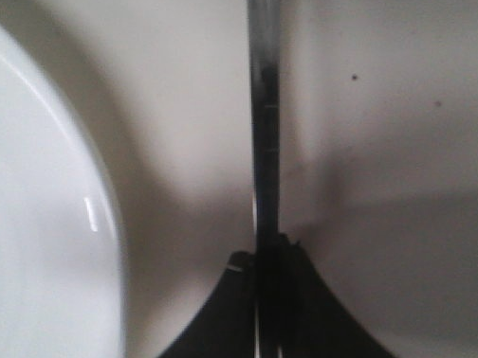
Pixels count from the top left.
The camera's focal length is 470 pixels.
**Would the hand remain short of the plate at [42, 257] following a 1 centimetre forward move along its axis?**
yes

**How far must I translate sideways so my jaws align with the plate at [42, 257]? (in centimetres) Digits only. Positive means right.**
-6.8

